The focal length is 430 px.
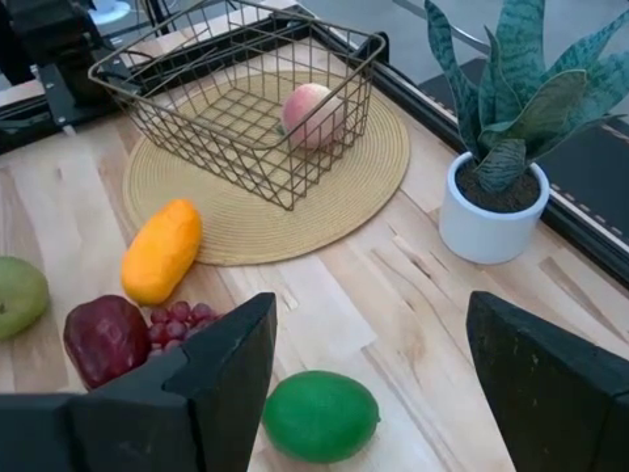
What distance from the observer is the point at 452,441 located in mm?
330

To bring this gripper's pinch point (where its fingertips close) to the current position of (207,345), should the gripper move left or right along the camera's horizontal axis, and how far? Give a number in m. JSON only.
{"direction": "left", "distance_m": 0.034}

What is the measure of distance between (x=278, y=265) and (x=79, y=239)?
9.77 inches

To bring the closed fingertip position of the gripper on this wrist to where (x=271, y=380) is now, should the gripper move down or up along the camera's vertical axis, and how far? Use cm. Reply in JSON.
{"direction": "down", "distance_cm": 11.0}

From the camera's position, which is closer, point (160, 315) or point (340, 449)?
point (340, 449)

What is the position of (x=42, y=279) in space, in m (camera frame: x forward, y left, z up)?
(0.435, 0.274, -0.044)

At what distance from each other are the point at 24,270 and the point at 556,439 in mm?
473

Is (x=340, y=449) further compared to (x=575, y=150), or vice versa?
(x=575, y=150)

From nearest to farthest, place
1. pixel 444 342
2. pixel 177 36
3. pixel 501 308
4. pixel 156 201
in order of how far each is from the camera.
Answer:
pixel 501 308
pixel 444 342
pixel 156 201
pixel 177 36

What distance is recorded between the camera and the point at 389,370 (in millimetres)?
372

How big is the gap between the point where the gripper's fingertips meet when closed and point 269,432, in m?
0.243

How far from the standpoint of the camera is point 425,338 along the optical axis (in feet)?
1.268

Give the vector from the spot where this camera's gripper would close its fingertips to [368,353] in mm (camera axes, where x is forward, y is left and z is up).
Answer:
(275, -35, -88)

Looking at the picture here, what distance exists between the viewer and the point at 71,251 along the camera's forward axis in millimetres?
500

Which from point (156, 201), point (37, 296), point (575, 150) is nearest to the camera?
point (37, 296)

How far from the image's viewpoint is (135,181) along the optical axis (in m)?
0.559

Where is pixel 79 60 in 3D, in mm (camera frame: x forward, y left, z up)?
(599, 326, 243)

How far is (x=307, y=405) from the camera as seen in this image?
0.303 metres

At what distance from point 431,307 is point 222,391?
14.13 inches

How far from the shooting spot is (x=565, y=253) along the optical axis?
1.394 feet

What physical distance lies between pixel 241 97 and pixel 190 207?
0.269 m

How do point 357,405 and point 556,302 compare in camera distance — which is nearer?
point 357,405

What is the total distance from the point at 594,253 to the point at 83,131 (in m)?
0.692

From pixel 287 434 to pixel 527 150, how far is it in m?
0.283

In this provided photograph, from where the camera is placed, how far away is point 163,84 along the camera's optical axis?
69.2 centimetres

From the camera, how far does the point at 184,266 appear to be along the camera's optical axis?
435mm

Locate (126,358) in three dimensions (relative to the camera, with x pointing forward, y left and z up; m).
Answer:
(0.353, 0.155, -0.101)
